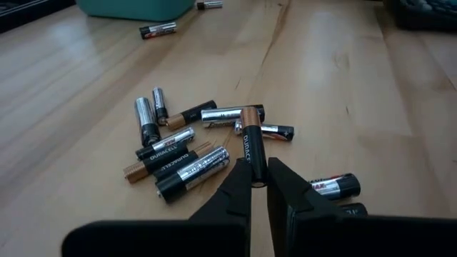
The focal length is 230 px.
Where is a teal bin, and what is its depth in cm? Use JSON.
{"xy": [101, 10], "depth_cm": 36.0}
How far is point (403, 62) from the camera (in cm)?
25.2
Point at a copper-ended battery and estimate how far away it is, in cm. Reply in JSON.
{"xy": [253, 140], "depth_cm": 11.0}
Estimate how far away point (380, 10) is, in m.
0.37
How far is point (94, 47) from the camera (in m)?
0.30
